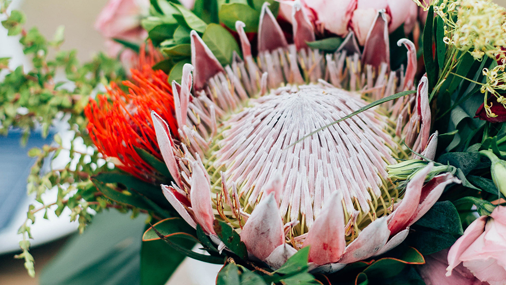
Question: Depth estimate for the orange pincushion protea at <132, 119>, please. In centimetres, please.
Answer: 56.3 centimetres from the camera.

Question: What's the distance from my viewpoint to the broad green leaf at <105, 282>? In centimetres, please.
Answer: Its depth is about 67.4 centimetres.

